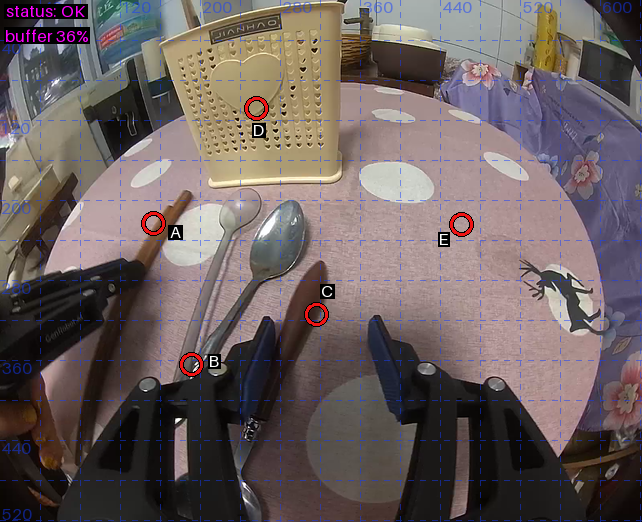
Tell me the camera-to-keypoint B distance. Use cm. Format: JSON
{"answer_cm": 11.5}
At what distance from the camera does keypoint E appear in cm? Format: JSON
{"answer_cm": 17.6}
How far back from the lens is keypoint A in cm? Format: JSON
{"answer_cm": 19.7}
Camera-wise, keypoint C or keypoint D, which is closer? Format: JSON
{"answer": "keypoint C"}
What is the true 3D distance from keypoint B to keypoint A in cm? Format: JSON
{"answer_cm": 15.4}
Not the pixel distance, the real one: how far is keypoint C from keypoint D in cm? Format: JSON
{"answer_cm": 15.5}
